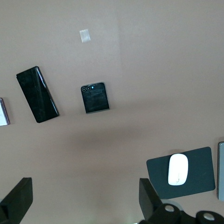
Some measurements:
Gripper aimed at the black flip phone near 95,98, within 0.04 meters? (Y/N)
N
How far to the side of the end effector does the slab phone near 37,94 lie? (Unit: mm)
left by 167 millimeters
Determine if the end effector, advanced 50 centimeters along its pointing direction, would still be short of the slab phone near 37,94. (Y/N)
N
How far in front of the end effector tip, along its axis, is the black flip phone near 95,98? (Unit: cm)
37.7 centimeters
